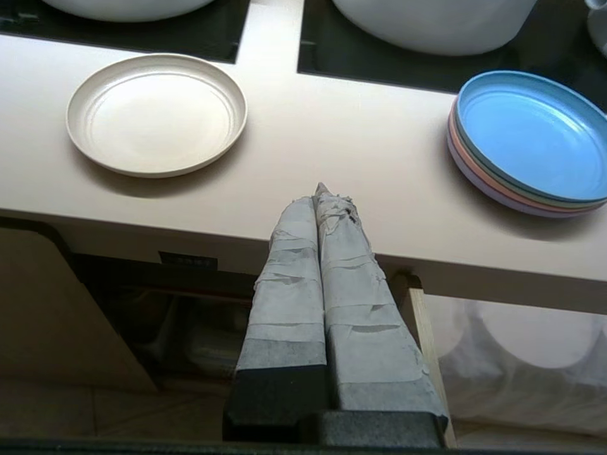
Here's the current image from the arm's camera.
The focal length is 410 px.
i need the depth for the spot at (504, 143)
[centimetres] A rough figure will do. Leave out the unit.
50
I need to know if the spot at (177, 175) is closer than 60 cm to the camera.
yes
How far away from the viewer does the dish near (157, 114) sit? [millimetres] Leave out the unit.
471
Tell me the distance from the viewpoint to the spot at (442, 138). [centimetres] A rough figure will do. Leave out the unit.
52
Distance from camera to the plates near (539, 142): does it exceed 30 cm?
yes
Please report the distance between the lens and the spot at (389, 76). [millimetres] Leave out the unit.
583
